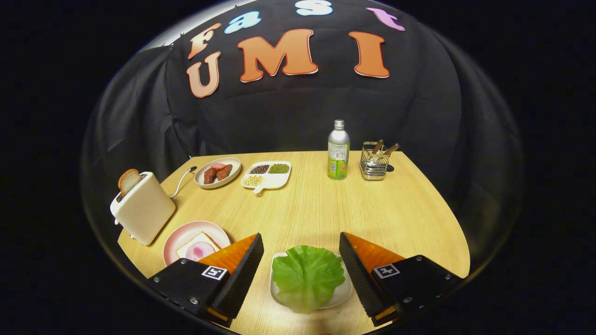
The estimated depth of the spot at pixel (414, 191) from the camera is 34.7 centimetres.
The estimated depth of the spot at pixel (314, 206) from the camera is 36.4 centimetres.
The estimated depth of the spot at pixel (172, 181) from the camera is 54.1 centimetres.
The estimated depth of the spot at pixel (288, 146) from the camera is 77.1 centimetres.
